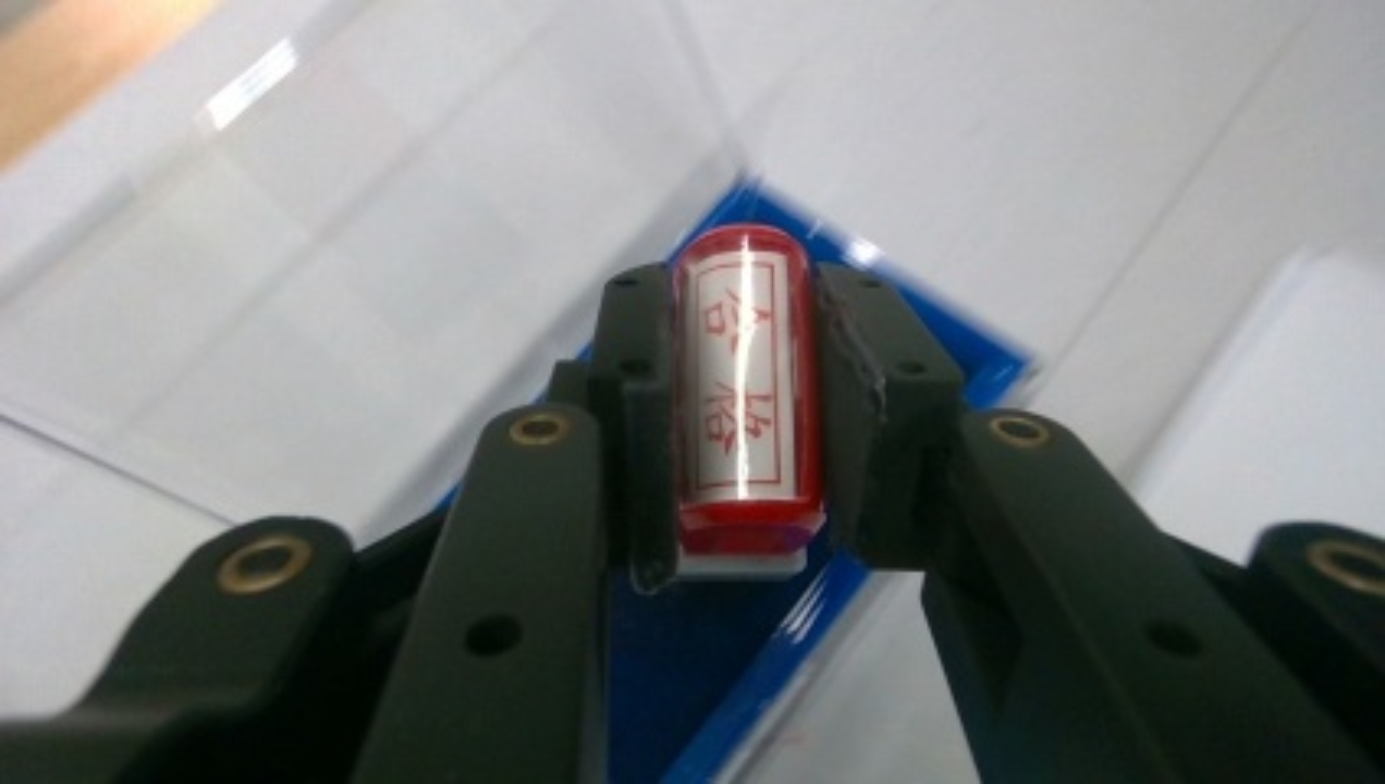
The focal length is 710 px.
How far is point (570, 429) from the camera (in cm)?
8.0
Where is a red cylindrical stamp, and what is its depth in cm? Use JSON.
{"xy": [743, 276], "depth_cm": 10.5}
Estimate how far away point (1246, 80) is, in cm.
19.6
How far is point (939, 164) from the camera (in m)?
0.197
